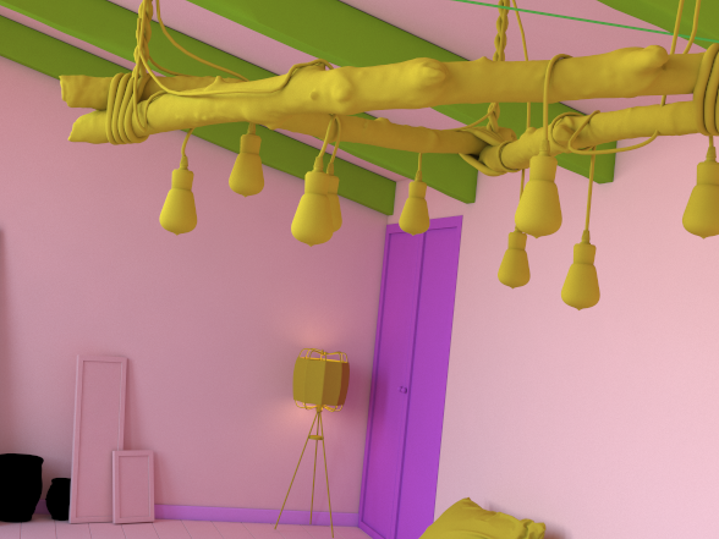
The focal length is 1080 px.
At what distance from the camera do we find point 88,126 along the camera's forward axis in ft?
9.97

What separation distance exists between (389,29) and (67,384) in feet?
14.7

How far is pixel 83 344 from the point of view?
8.51 metres

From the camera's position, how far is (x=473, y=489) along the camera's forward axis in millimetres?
6996

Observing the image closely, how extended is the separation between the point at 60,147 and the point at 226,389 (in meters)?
2.35

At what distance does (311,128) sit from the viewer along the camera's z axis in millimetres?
3226

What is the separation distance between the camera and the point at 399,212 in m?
8.98

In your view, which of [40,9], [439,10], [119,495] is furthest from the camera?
[119,495]

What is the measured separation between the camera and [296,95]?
8.39ft

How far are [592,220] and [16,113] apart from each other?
15.5 feet

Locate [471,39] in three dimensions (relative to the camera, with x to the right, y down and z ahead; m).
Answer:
(0.53, -1.09, 5.19)

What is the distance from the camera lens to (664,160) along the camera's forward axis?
208 inches

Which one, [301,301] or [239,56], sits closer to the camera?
[239,56]

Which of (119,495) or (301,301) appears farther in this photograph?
(301,301)

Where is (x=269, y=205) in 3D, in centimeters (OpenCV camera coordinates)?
(-74, -53, 895)

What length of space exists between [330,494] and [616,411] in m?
4.14

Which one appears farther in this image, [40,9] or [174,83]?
[40,9]

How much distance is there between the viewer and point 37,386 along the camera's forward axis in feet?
27.6

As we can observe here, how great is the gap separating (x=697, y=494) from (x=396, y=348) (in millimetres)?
4169

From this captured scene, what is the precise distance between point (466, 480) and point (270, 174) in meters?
3.19

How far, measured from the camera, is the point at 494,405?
6829 mm

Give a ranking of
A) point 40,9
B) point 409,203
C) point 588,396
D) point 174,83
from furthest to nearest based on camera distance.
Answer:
point 40,9 → point 588,396 → point 409,203 → point 174,83

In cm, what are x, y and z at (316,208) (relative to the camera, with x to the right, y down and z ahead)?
(-10, -14, 255)
